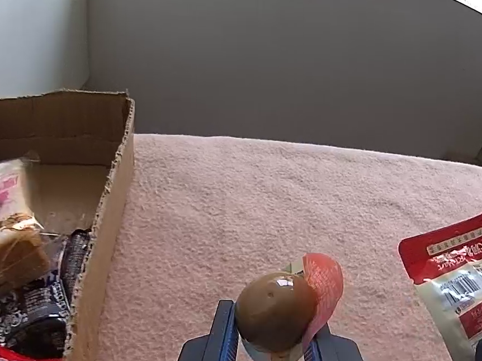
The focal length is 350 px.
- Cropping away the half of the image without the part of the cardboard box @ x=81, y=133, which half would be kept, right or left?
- left
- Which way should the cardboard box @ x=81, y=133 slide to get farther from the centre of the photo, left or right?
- left
